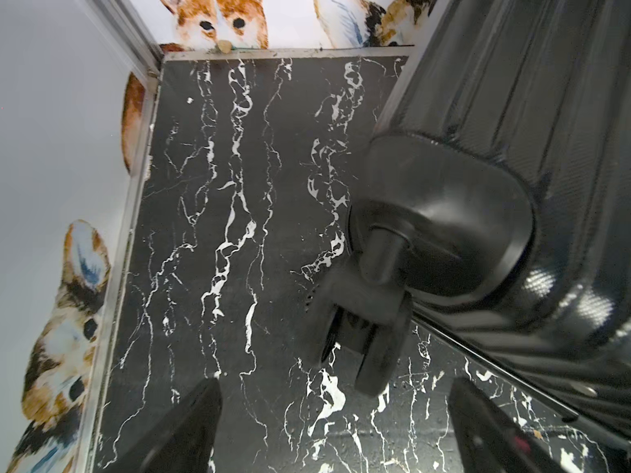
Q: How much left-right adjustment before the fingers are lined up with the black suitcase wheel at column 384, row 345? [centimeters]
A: 2cm to the right, more or less.
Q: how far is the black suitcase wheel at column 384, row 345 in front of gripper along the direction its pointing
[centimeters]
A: 2cm more.
